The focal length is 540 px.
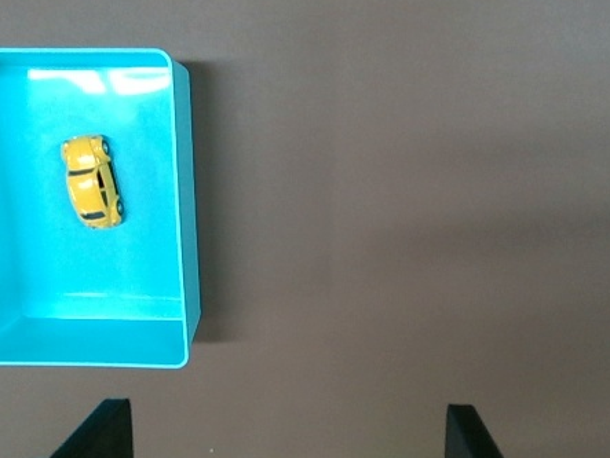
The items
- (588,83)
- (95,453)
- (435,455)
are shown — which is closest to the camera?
(95,453)

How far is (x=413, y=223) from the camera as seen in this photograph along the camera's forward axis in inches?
24.48

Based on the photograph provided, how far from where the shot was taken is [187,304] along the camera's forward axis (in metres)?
0.572

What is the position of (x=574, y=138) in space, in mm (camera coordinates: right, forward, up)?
(306, 592, 103)

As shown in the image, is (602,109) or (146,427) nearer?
(602,109)

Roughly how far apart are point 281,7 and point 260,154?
0.522 ft

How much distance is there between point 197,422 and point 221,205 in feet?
0.954

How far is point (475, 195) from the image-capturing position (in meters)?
0.611

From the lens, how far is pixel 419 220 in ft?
2.037

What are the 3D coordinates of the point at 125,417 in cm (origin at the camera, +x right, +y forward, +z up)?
(-5.0, 14.9, -5.2)

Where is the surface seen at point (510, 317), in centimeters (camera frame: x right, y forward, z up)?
(25.2, 64.5, -10.8)

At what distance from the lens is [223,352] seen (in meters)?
0.670

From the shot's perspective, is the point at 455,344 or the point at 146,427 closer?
the point at 455,344

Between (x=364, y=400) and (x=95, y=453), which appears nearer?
(x=95, y=453)

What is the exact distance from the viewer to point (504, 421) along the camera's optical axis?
679 millimetres

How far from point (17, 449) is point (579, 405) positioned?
0.739 meters

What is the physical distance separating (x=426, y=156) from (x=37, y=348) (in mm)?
486

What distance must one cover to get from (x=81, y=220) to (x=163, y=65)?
0.198 meters

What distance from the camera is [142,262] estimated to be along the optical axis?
647 mm

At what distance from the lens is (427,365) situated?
2.177 feet

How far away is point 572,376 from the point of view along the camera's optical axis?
66.1 cm

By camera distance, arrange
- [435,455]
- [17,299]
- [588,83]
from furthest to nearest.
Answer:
[435,455] > [17,299] > [588,83]

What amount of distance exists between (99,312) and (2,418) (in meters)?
0.207
